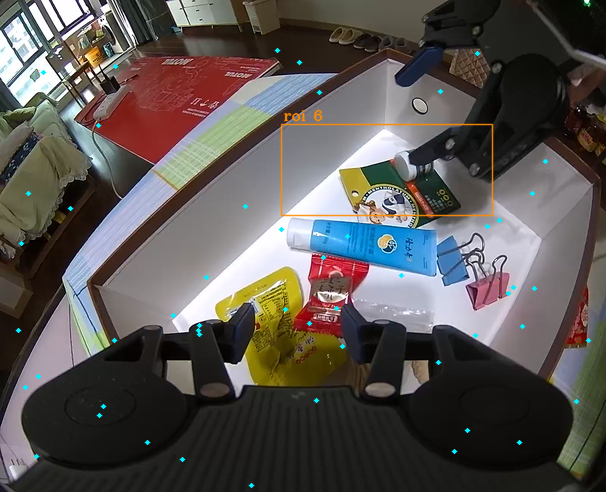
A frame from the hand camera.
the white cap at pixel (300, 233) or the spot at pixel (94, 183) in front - the white cap at pixel (300, 233)
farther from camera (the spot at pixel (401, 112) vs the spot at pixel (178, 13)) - the spot at pixel (178, 13)
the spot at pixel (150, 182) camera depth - 36cm
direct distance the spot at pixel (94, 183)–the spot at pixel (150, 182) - 162cm
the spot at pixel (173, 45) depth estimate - 260cm
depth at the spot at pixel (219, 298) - 26cm
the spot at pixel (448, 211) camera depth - 26cm
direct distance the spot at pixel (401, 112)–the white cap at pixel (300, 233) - 19cm
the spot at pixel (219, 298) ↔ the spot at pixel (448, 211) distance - 25cm
